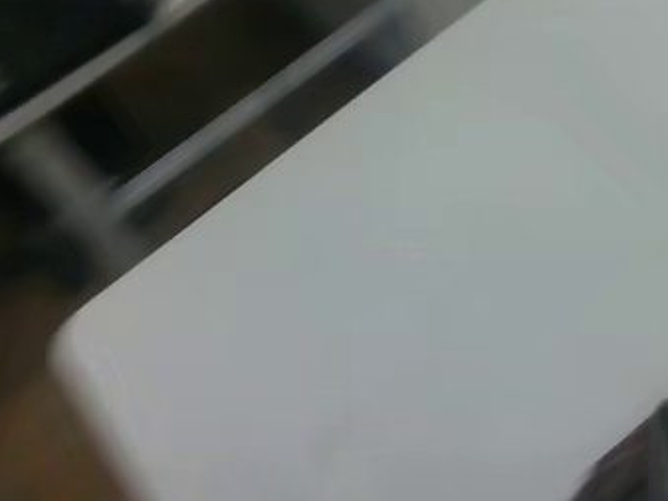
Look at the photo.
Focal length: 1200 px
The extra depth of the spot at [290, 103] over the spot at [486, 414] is 1.49 m.
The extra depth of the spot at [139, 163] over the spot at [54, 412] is 0.33 m.
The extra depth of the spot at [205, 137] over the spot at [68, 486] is 0.35 m.
